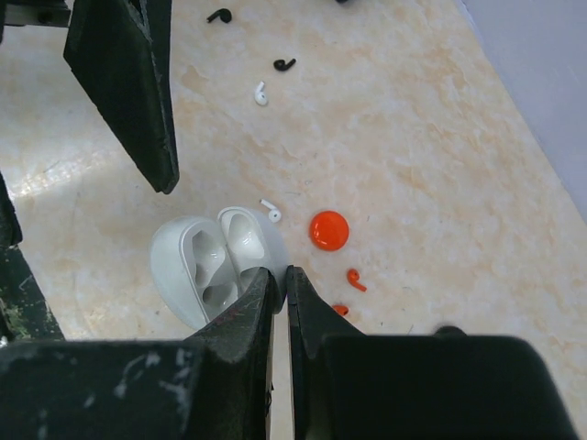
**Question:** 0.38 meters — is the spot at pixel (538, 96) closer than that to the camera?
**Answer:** No.

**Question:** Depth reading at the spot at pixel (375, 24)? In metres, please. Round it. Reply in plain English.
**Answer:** Looking through the camera, the spot at pixel (375, 24) is about 0.53 meters away.

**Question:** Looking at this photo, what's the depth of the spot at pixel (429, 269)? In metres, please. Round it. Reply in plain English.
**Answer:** Judging by eye, the spot at pixel (429, 269) is 0.47 meters from the camera.

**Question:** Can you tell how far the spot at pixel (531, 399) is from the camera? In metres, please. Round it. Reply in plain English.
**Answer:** The spot at pixel (531, 399) sits 0.03 meters from the camera.

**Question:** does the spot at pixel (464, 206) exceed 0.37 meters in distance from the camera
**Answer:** Yes.

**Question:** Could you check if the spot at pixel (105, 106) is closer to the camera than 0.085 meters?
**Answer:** No.

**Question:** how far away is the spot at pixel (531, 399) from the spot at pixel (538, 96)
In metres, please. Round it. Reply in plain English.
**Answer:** The estimated distance from the spot at pixel (531, 399) to the spot at pixel (538, 96) is 0.67 meters.

